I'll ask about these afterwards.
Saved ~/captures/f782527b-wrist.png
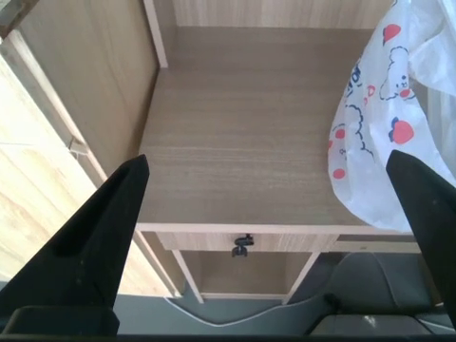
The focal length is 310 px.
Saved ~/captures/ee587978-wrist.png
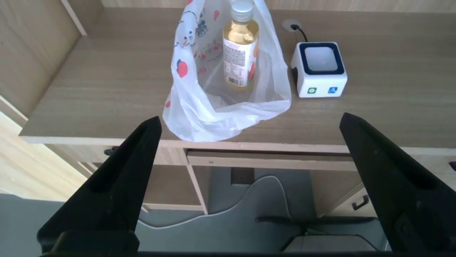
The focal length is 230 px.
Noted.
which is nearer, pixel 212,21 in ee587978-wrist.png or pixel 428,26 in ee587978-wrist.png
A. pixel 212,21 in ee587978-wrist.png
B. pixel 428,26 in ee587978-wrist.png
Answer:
A
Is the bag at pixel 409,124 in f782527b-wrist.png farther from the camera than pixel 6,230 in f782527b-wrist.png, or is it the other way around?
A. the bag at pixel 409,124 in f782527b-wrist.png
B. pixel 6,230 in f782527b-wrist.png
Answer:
B
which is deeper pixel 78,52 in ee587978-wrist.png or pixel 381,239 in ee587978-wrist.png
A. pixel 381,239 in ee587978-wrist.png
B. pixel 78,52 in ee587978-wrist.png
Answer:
A
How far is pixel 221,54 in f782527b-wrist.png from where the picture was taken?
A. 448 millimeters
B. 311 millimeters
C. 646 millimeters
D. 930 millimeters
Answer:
C
